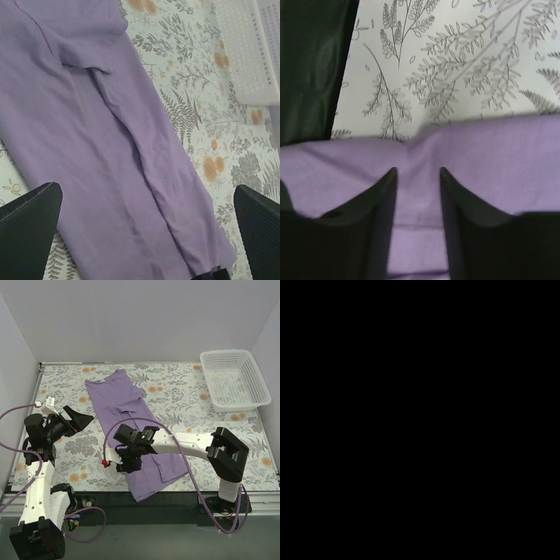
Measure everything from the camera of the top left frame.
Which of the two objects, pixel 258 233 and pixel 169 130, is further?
pixel 169 130

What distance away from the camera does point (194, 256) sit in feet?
1.501

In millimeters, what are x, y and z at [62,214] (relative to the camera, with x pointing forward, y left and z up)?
(327, 80, -78)

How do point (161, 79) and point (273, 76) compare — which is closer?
point (161, 79)

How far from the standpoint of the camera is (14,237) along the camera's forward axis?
0.099 m

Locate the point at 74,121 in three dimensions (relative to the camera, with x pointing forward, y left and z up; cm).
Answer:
(36.4, 7.4, 2.1)

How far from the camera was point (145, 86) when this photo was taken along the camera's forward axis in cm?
46.7

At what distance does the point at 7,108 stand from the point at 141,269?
248 mm

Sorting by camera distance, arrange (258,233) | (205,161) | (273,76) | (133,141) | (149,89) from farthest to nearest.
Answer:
(273,76) → (205,161) → (149,89) → (133,141) → (258,233)

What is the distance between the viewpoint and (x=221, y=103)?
2.163ft

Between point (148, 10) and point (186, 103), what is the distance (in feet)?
0.550

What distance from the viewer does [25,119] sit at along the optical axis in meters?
0.320

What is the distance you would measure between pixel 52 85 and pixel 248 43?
48.4cm

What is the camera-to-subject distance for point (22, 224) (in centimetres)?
10.6

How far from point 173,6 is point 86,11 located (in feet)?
0.789

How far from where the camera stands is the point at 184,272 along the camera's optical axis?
45.0 centimetres

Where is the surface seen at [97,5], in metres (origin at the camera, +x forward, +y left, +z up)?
(0.435, 0.058, 0.183)

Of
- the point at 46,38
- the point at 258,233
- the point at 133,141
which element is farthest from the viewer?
the point at 133,141

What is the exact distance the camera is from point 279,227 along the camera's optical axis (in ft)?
0.309

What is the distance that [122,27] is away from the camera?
1.475 ft

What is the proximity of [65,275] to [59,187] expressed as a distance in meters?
0.209

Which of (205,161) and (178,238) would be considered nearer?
(178,238)

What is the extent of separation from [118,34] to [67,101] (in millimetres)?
147
